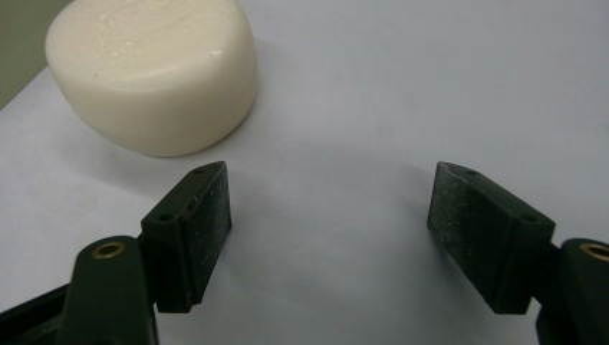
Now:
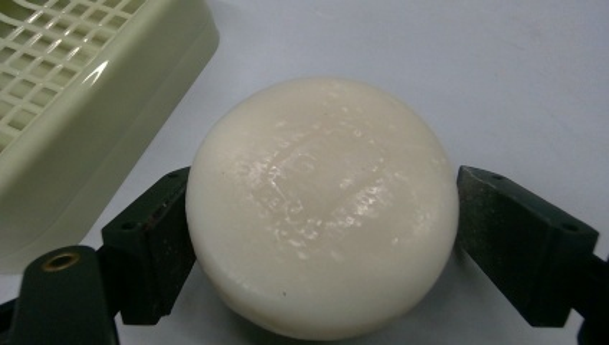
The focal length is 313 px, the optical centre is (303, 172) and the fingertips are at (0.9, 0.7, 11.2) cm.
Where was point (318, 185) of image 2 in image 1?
[139, 21]
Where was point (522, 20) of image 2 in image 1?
out of view
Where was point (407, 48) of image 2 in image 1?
out of view
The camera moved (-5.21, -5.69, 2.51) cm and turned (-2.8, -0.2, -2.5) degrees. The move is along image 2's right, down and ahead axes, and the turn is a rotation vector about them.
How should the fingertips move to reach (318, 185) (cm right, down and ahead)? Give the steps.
Match in image 1: (139, 21)
Lens distortion: small
With the camera's turn undone = (139, 21) rotated by (2.8, 0.2, 2.5) degrees = (143, -5)
Parallax in y = -5 - 185 = -190 px
Pixels from centre = -5 - 172 = -177 px
Depth = (focal length * move down - pixels from centre * move ahead) / parallax = (313 * (-5.69) - (-177) * 2.51) / (-190) = (-1780.97 - (-444.27)) / (-190) = -1336.7 / (-190) = 7.0 cm
Right of the camera = (x - centre x) * depth / focal length = (318 - 303) * 7.0 / 313 = 0.3 cm
Down from the camera = (y - centre y) * depth / focal length = (185 - 172) * 7.0 / 313 = 0.3 cm
From the fingertips = (right, down, depth) - fingertips = (0.3, 0.3, 7.0) - (0.9, 0.7, 11.2) = (-0.6, -0.4, -4.2) cm
Is that point where the fingertips would close? maybe
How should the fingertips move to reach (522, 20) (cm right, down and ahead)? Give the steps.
Match in image 1: out of view, so can't triangulate
Estimated depth ≈ 14.8 cm
Right of the camera = (x - centre x) * depth / focal length = (522 - 303) * 14.8 / 313 = 10.4 cm
Down from the camera = (y - centre y) * depth / focal length = (20 - 172) * 14.8 / 313 = -7.2 cm
From the fingertips = (right, down, depth) - fingertips = (10.4, -7.2, 14.8) - (0.9, 0.7, 11.2) = (9.5, -7.9, 3.6) cm
Is that point where the fingertips would close? no
